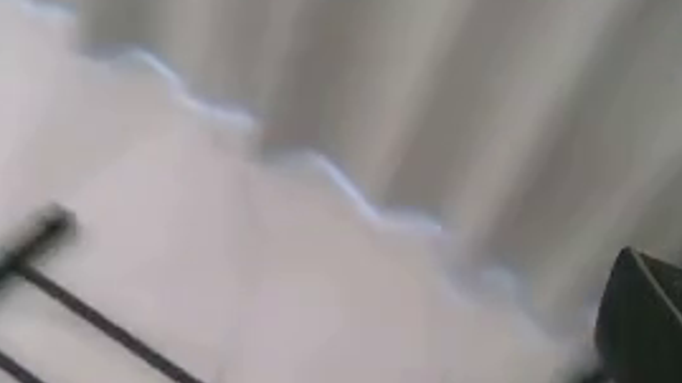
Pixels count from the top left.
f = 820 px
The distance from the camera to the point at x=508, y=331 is 1.40 m.
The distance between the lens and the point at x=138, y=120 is 1.50 m.
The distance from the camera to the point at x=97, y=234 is 1.30 m.
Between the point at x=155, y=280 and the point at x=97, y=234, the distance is 0.13 m.
